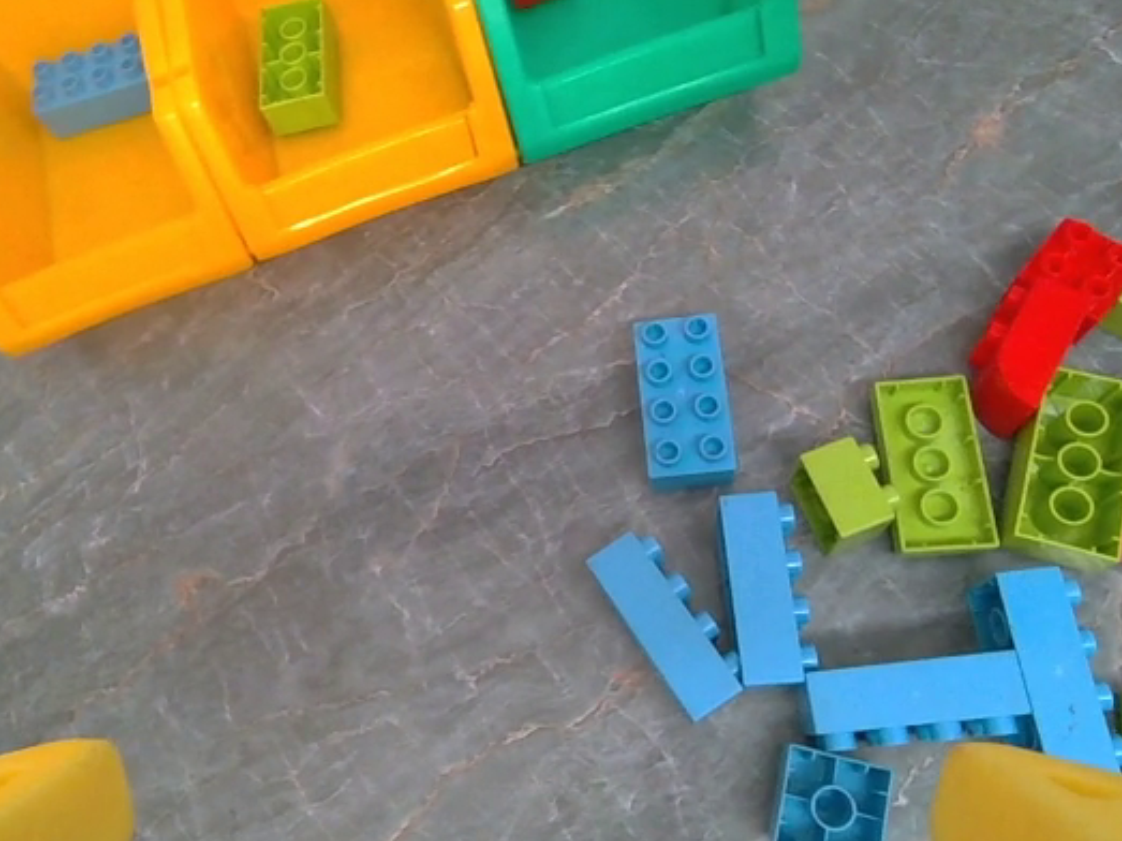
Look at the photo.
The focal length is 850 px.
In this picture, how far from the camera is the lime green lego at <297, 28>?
40.7 centimeters

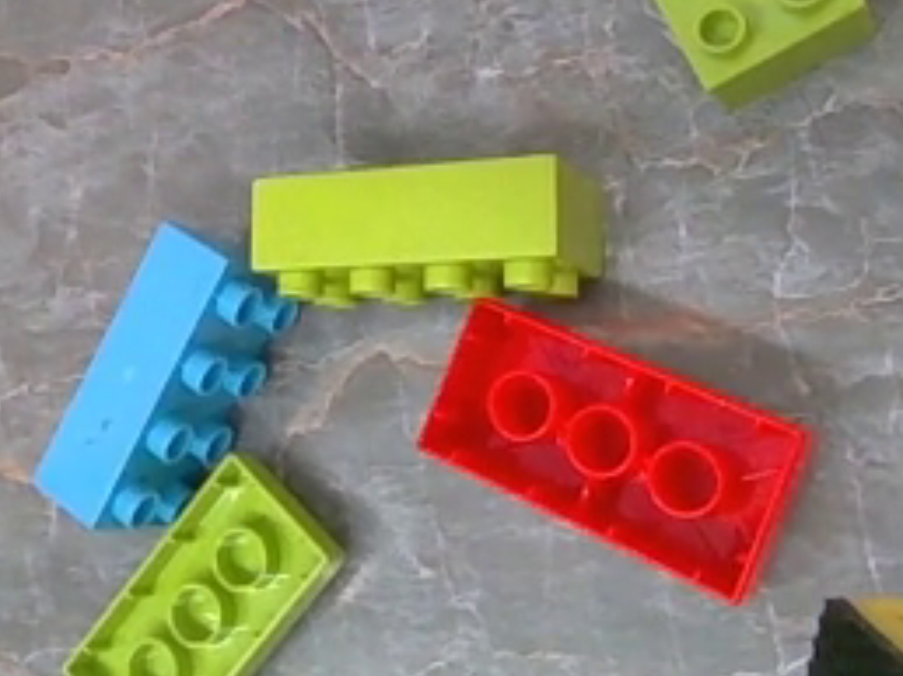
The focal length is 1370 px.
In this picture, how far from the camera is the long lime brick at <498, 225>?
25.4 centimeters

